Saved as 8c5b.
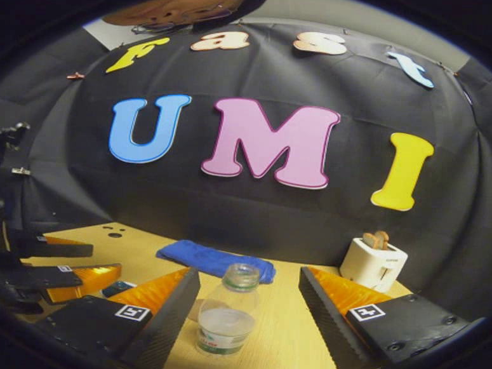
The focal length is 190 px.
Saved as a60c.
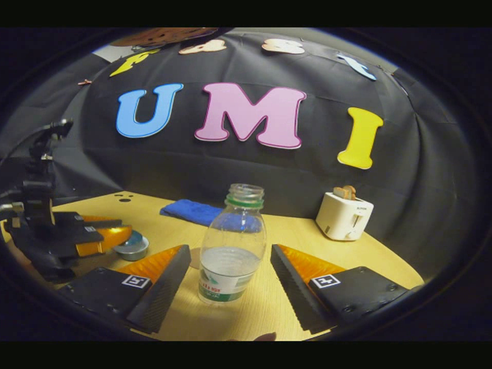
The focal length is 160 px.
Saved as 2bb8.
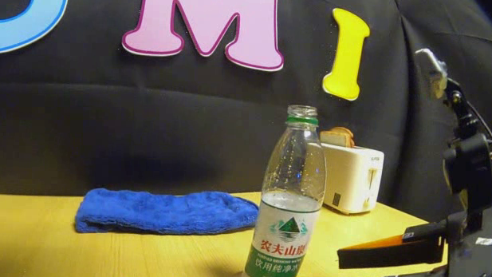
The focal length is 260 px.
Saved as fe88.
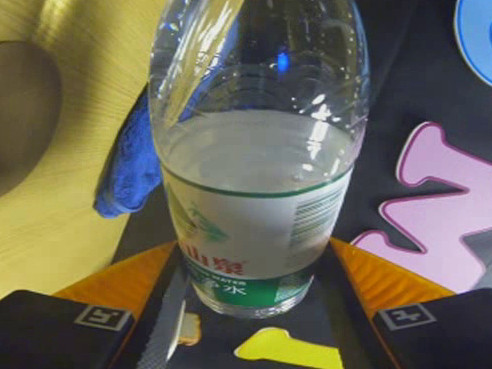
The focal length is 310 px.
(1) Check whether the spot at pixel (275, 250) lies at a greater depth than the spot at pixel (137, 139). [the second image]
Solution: No
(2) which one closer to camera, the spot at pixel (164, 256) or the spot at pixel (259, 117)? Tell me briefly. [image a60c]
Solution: The spot at pixel (164, 256), I think.
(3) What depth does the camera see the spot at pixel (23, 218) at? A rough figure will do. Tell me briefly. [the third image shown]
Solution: 31cm.
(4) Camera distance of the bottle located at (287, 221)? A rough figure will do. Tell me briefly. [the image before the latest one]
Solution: Approximately 21cm.
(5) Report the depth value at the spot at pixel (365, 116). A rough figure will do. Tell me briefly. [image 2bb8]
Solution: 73cm.
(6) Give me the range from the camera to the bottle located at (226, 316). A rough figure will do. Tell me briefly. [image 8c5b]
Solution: 15cm from the camera.
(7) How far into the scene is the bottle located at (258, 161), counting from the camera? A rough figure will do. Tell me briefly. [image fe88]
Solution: 8cm, roughly.
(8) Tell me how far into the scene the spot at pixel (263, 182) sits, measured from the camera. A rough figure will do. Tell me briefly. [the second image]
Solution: Approximately 61cm.
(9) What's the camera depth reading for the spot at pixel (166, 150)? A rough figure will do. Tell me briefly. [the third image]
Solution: It's 50cm away.
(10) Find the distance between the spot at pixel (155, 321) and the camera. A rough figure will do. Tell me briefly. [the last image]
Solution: 9cm, roughly.
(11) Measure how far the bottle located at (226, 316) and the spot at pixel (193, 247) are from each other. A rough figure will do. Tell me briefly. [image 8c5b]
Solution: They're about 50cm apart.
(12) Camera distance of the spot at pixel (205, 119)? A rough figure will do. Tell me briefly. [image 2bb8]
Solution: That's 52cm.
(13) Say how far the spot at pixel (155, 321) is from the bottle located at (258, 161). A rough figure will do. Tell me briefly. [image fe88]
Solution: Approximately 7cm.
